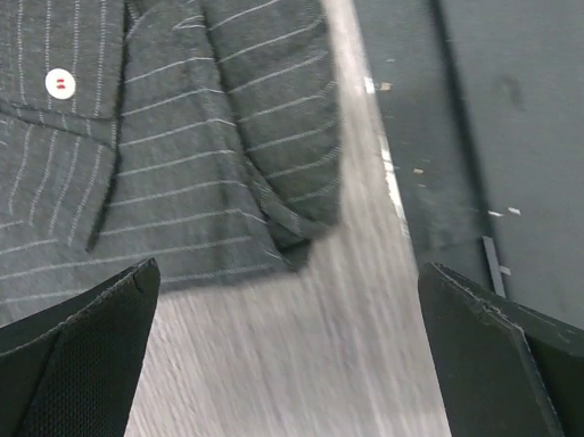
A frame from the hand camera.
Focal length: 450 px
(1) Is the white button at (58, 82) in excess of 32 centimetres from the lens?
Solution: no
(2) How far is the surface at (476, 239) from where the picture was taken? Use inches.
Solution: That's 6.5 inches.
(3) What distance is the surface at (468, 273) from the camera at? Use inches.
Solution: It's 6.7 inches away.
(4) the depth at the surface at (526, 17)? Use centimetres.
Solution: About 14.7 centimetres from the camera.
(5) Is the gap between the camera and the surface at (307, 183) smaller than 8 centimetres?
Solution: no
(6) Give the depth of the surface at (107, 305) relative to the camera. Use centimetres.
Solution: Roughly 10.8 centimetres.
